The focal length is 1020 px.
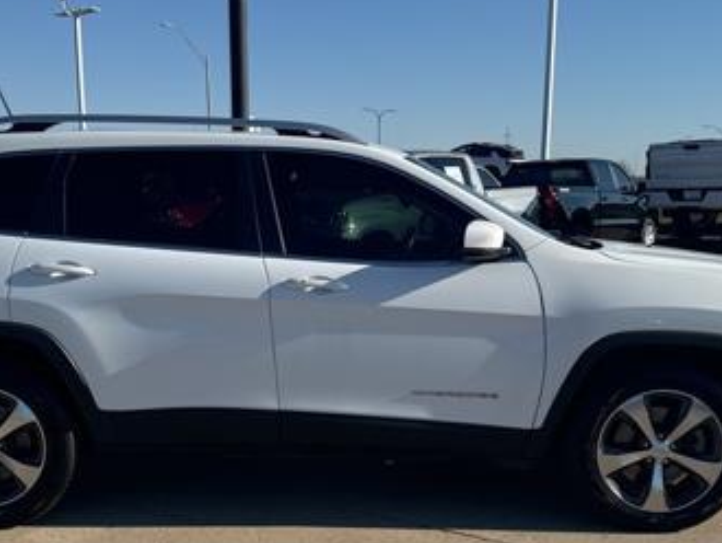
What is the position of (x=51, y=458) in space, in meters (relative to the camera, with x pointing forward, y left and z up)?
(4.34, 1.35, -0.81)

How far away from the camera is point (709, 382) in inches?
173

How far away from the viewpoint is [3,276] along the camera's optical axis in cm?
430

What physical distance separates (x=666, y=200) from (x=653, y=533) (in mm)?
11082

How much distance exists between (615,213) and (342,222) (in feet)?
47.2

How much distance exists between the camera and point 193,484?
5.12 meters

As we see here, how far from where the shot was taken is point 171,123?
4.69 m

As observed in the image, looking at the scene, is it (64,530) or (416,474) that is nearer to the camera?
(64,530)

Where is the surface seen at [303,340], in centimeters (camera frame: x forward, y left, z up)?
(430, 25, -29)

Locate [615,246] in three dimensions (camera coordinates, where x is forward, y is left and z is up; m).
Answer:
(4.81, -1.17, 0.11)

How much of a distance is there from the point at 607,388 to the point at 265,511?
1653 mm

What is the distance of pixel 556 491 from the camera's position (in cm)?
512

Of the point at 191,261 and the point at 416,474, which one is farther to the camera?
the point at 416,474

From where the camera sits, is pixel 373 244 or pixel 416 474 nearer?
pixel 373 244

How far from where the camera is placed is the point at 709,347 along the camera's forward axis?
4.35 m

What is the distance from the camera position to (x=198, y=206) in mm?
4455

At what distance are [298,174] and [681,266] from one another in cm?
169

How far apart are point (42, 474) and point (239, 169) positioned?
1.58m

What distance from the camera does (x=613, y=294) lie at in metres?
4.33

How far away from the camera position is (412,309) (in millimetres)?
4294

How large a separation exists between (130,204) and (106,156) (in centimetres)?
24
